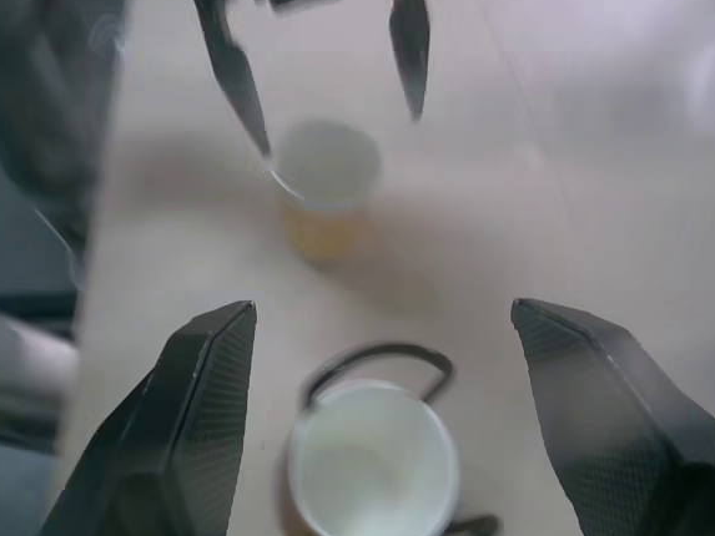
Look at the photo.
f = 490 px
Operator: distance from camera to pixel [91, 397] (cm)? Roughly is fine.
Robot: From the viewpoint of this photo, pixel [91, 397] is 31 cm away.
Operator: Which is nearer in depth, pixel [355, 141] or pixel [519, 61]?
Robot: Pixel [355, 141] and pixel [519, 61] differ in depth, and the closer of them is pixel [355, 141].
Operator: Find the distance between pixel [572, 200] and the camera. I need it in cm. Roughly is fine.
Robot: Pixel [572, 200] is at a depth of 45 cm.
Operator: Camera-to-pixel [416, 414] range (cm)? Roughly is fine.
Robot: Along the camera's viewing axis, pixel [416, 414] is 24 cm out.
